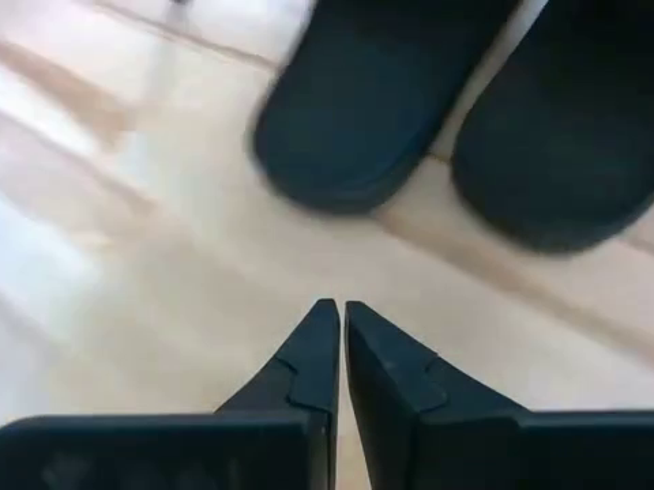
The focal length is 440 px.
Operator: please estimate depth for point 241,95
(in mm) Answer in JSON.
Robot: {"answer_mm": 252}
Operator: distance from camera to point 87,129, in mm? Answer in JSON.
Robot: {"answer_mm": 264}
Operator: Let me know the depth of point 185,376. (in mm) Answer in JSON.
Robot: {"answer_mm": 202}
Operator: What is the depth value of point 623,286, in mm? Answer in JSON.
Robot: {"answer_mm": 186}
